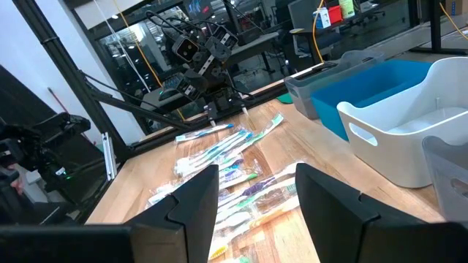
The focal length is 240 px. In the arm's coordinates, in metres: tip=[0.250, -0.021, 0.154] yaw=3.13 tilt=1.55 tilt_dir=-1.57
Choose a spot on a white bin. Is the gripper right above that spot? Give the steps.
White bin: at (381, 139)
Spot straight below the gripper: below the picture
Error right in the picture: about 0.121 m
Error up in the picture: about 0.151 m
Picture right, in the arm's axes = (cos(yaw), sin(yaw)) = (cos(3.13), sin(3.13)) = (-1.000, 0.012)
Picture up, in the arm's axes = (-sin(yaw), cos(yaw)) = (-0.012, -1.000)
Move = error right * picture right + error up * picture up = 0.121 * (-1.000, 0.012) + 0.151 * (-0.012, -1.000) = (-0.123, -0.150) m
New position = tip + move = (0.250, -0.021) + (-0.123, -0.150) = (0.127, -0.171) m
Length of the move = sqrt((-0.123)^2 + (-0.150)^2) = 0.194 m
Lined up (within 0.02 m)? 0.194 >= 0.02, so no
